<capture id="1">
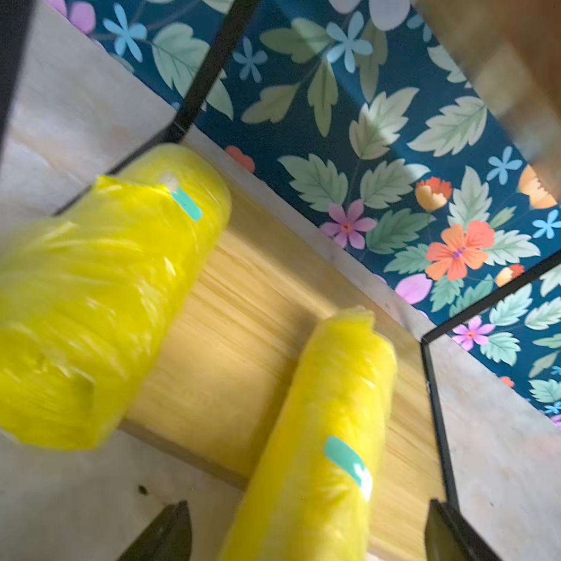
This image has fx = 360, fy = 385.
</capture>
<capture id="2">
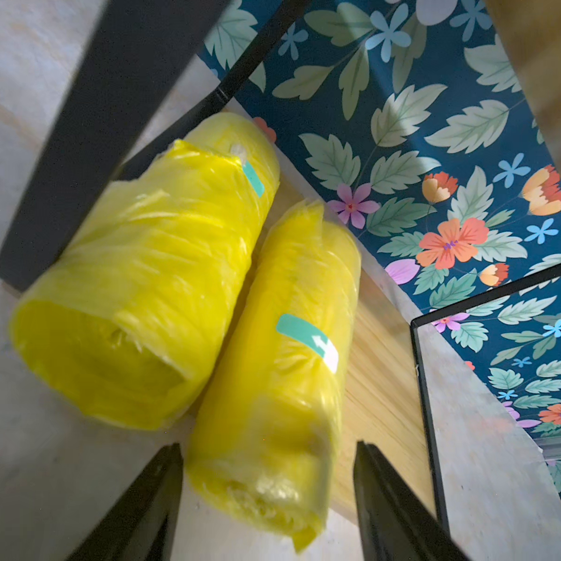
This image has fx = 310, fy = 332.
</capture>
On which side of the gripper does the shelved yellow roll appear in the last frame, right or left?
left
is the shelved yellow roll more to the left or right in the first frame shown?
left
